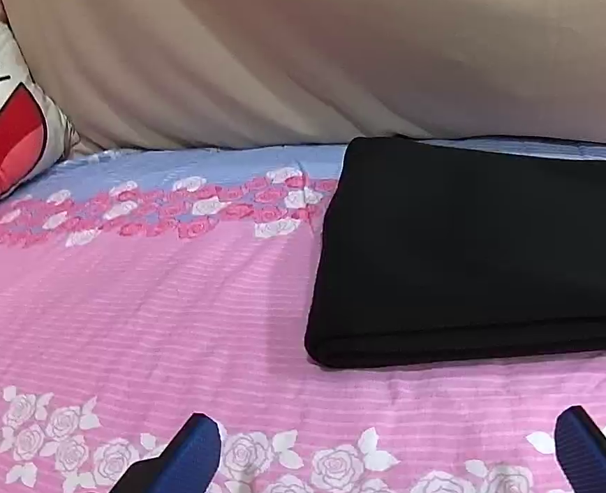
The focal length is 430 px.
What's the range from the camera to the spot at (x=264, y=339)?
24.3 centimeters
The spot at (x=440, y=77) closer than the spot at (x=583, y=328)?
no
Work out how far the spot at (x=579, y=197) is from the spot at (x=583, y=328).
13.3 centimeters
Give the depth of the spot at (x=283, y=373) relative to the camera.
21.8 centimeters
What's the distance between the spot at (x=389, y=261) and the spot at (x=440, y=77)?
26.1 centimeters
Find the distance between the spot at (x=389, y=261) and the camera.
24.3 centimeters
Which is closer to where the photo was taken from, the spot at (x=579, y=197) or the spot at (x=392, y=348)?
the spot at (x=392, y=348)
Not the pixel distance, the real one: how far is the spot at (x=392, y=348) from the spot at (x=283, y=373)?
6.0 centimeters
